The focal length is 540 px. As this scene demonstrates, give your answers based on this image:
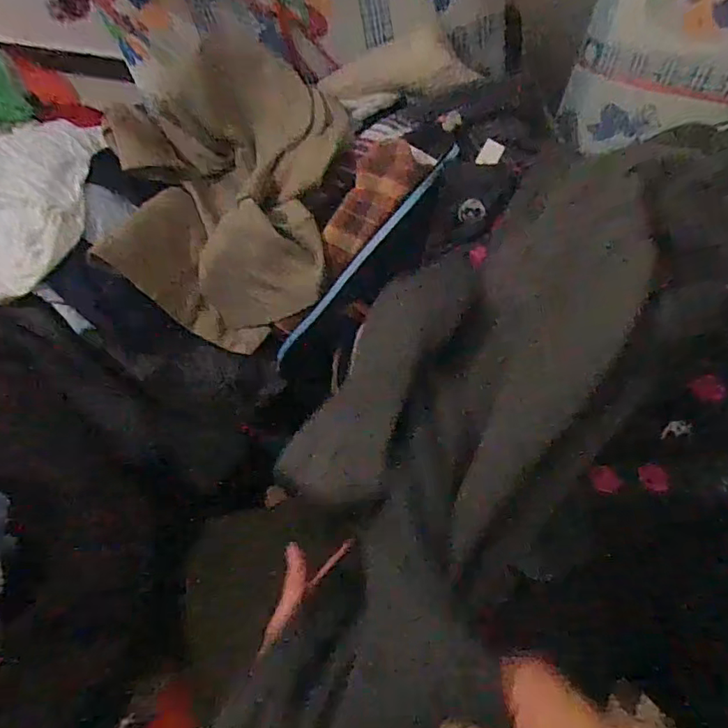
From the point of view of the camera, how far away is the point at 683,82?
39.85 inches

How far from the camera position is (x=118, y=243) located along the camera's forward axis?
3.108 ft

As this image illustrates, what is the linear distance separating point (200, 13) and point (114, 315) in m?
0.58

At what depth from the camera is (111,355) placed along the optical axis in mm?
965

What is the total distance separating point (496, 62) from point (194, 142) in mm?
618

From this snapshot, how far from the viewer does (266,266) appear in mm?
879

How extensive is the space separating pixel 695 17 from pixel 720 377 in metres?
0.68

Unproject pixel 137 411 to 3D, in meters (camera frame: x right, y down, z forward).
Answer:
(-0.424, 0.090, 1.005)

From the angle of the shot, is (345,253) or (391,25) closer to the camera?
(345,253)

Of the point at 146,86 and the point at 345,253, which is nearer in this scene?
the point at 345,253

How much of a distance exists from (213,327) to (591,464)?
696mm

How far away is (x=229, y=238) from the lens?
0.85 meters

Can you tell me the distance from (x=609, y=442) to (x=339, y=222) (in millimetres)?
520

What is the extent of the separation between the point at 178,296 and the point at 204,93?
409 mm

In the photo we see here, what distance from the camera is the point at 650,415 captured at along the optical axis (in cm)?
71.4

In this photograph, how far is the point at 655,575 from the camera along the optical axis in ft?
2.24

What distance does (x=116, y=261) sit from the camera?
94.7cm

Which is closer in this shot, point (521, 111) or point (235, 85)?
point (521, 111)

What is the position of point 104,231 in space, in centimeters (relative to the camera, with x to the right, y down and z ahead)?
(-45.3, -23.0, 93.4)

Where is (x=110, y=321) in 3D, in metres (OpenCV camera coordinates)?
(-0.453, -0.075, 0.957)

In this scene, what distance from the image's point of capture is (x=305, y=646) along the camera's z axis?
427 millimetres
